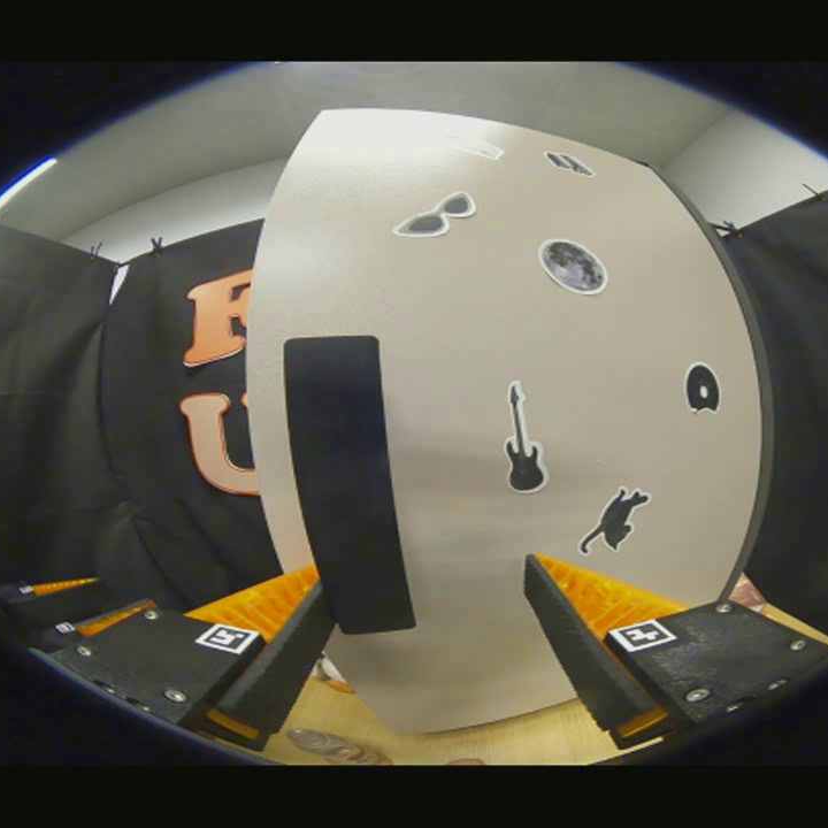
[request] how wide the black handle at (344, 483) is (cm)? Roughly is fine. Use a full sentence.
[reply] Measured across, the black handle at (344, 483) comes to 3 cm.
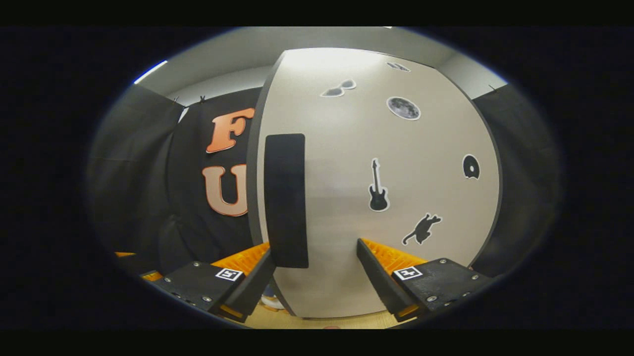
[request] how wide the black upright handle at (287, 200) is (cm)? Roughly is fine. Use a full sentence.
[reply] Measured across, the black upright handle at (287, 200) comes to 3 cm.
